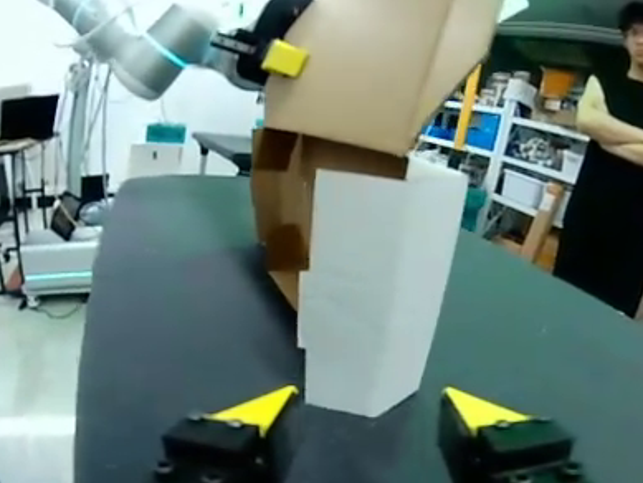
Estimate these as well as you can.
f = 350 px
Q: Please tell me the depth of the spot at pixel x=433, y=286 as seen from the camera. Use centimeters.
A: 17.1 cm
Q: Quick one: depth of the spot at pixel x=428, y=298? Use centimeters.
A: 17.2 cm
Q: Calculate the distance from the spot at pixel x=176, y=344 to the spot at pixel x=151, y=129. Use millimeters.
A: 2793 mm
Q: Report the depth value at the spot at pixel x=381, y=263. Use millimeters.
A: 150 mm
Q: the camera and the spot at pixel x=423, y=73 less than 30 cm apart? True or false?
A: True
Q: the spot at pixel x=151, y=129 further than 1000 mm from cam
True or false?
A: True
